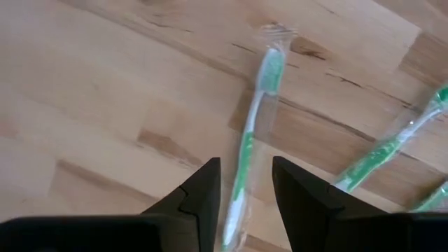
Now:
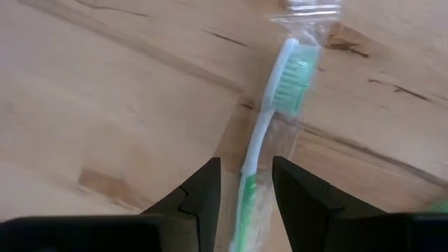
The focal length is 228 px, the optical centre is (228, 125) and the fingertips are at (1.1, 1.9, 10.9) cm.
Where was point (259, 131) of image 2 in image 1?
[254, 104]
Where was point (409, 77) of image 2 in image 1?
[349, 73]
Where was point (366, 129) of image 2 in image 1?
[325, 104]
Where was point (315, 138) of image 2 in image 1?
[291, 109]
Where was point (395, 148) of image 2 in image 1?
[343, 117]
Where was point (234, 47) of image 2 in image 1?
[244, 52]
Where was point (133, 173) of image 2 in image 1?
[176, 133]
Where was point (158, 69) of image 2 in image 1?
[196, 65]
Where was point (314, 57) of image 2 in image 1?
[282, 60]
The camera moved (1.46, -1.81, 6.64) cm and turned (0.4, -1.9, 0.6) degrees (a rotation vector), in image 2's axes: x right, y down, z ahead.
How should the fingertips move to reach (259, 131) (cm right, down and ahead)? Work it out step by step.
Same point in image 1: (254, 104)
Lens distortion: small
With the camera's turn undone = (254, 104) rotated by (-0.4, 1.9, -0.6) degrees = (261, 105)
Parallax in y = 105 - 131 = -26 px
Pixels from centre = 105 - 125 = -20 px
Depth = (focal length * move down - pixels from centre * move ahead) / parallax = (228 * (-1.81) - (-20) * 6.64) / (-26) = (-412.68 - (-132.8)) / (-26) = -279.88 / (-26) = 10.8 cm
Right of the camera = (x - centre x) * depth / focal length = (259 - 228) * 10.8 / 228 = 1.5 cm
Down from the camera = (y - centre y) * depth / focal length = (131 - 125) * 10.8 / 228 = 0.3 cm
From the fingertips = (right, down, depth) - fingertips = (1.5, 0.3, 10.8) - (1.1, 1.9, 10.9) = (0.4, -1.6, -0.1) cm
Is that point where the fingertips would close? maybe
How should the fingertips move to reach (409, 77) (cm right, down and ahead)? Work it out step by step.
Same point in image 1: (349, 73)
Lens distortion: small
With the camera's turn undone = (349, 73) rotated by (-0.4, 1.9, -0.6) degrees = (358, 72)
Parallax in x = 358 - 409 = -51 px
Pixels from centre = 358 - 228 = 130 px
Depth = (focal length * move right - pixels from centre * move ahead) / parallax = (228 * 1.46 - 130 * 6.64) / (-51) = (332.88 - 863.2) / (-51) = -530.32 / (-51) = 10.4 cm
Right of the camera ≈ 8.4 cm
Down from the camera ≈ -2.3 cm
From the fingertips = (right, down, depth) - fingertips = (8.4, -2.3, 10.4) - (1.1, 1.9, 10.9) = (7.3, -4.2, -0.5) cm
Is that point where the fingertips would close? no
